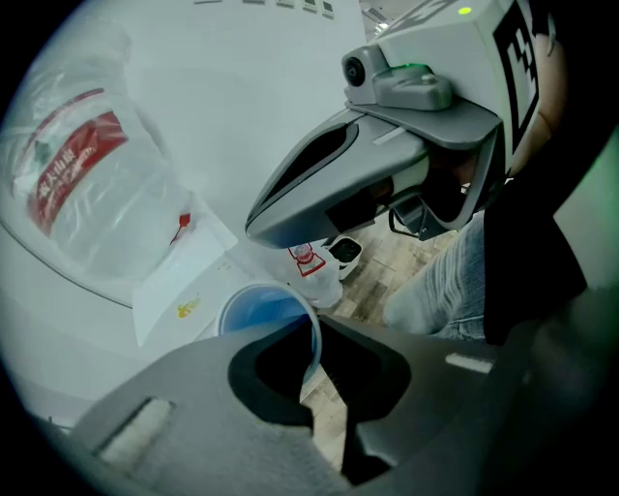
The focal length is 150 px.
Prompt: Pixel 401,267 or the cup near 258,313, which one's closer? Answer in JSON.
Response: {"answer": "cup near 258,313"}

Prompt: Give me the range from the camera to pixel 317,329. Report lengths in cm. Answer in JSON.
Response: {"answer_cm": 7.9}

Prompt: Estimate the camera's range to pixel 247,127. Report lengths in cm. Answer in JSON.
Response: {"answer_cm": 35.9}

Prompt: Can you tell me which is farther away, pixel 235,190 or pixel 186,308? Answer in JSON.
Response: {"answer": "pixel 235,190"}

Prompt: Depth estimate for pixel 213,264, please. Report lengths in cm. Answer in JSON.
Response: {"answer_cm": 21.2}

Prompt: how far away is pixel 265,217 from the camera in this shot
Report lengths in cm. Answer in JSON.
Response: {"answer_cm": 9.0}

